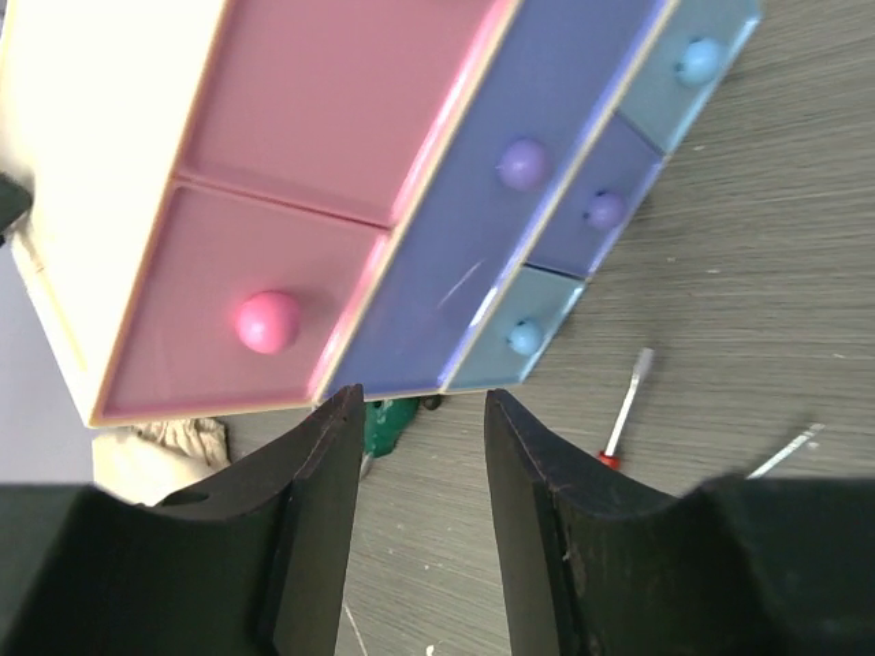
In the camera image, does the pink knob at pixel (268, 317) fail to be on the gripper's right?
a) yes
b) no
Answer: a
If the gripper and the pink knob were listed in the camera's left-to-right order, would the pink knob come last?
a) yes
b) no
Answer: b
